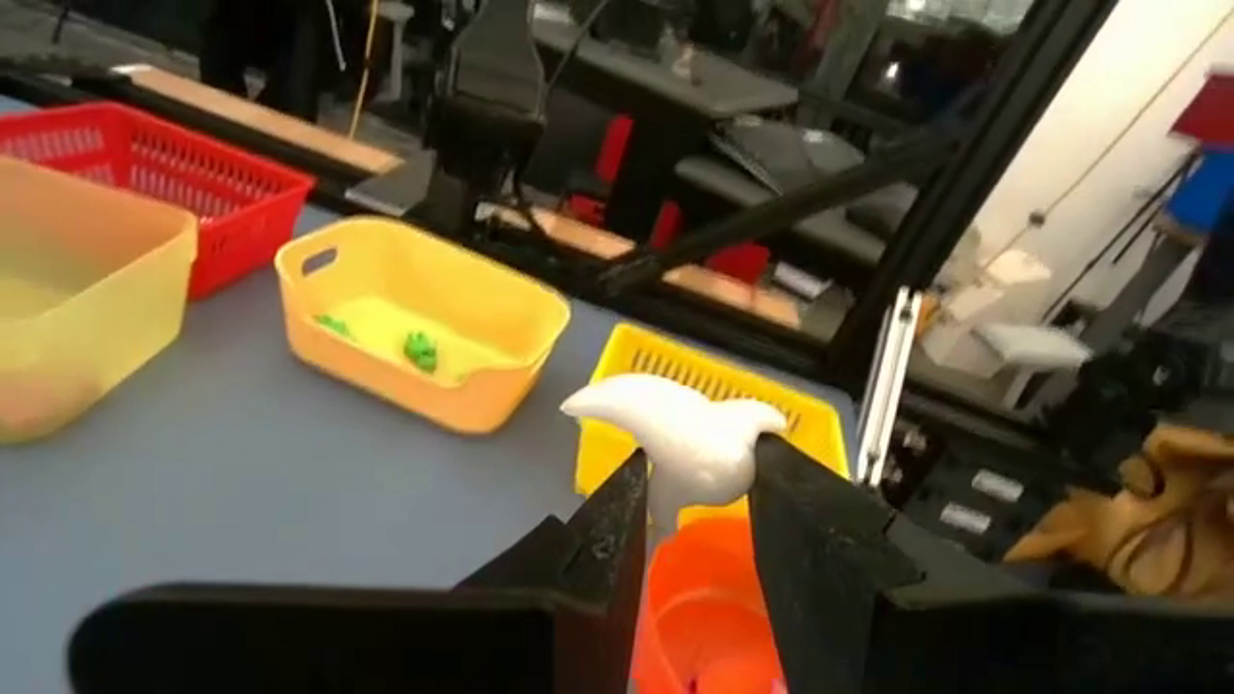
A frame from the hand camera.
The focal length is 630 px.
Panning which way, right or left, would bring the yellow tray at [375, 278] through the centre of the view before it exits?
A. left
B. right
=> A
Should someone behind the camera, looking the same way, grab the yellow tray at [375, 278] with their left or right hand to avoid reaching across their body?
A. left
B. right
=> A
